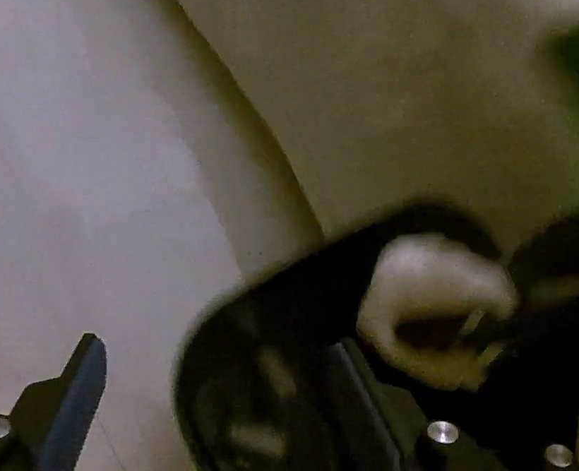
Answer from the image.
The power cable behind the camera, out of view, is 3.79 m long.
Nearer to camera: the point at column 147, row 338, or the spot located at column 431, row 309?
spot located at column 431, row 309
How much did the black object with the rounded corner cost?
The photo can't tell me that.
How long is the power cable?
3.79 m
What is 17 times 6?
102
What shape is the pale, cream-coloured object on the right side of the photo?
It is curved, roughly like a letter C or a hook.
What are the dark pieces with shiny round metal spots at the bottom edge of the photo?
They look like parts of the gripper that the camera is mounted on.
